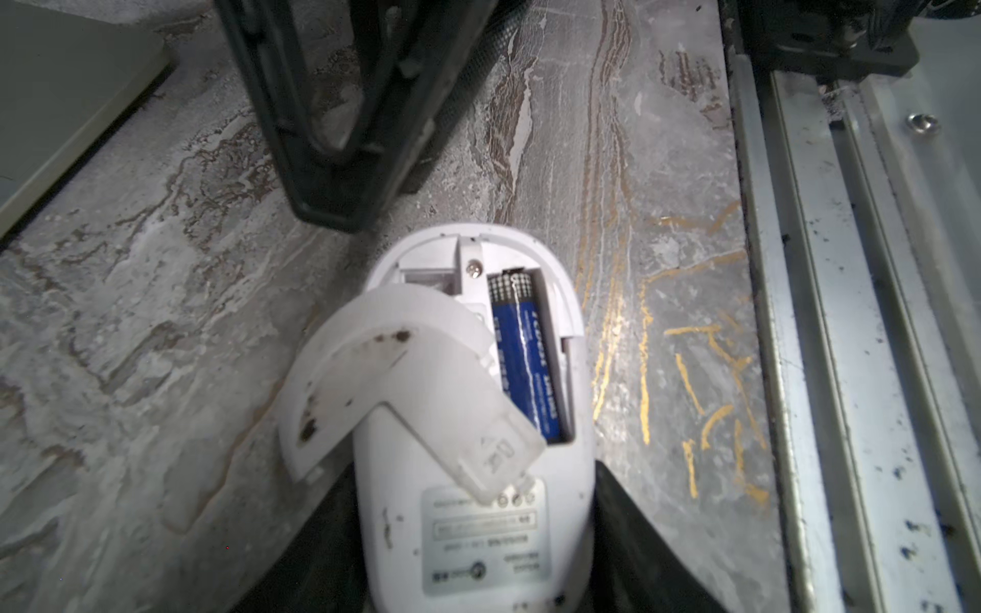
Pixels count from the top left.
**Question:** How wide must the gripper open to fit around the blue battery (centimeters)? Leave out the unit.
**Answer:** 1.2

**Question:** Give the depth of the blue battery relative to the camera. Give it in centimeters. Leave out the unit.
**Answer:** 8.2

